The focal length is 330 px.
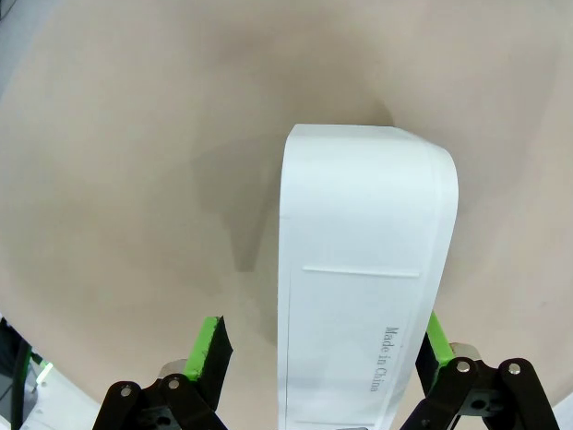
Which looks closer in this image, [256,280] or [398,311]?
[398,311]

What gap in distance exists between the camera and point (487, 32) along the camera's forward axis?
0.399 ft

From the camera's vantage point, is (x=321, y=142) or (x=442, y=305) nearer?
(x=321, y=142)

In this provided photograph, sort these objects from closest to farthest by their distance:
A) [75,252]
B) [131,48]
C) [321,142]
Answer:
[321,142] → [131,48] → [75,252]

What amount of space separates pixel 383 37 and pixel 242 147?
82 millimetres

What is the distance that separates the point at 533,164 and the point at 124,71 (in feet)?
0.706

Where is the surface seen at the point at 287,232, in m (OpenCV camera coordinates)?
(0.000, 0.005, 0.088)

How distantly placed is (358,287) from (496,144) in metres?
0.111

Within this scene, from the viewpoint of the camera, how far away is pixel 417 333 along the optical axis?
0.316 ft

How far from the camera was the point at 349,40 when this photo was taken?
0.131 m

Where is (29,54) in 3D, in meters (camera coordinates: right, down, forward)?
(-0.153, -0.095, 0.139)

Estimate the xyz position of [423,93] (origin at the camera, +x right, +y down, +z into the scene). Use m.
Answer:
(0.062, -0.055, 0.136)

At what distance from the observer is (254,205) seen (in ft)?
0.528

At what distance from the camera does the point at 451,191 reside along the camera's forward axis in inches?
3.22

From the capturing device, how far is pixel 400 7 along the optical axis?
12.3 cm

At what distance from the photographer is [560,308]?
0.169 m

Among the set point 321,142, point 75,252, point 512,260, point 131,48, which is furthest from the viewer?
point 75,252

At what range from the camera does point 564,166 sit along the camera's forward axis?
139 mm

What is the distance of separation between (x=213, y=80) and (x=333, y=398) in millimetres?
141

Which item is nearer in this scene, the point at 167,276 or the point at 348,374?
the point at 348,374

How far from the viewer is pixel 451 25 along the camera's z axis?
123 millimetres

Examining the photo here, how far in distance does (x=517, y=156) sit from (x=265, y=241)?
13.8cm

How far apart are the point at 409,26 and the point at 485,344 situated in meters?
0.195
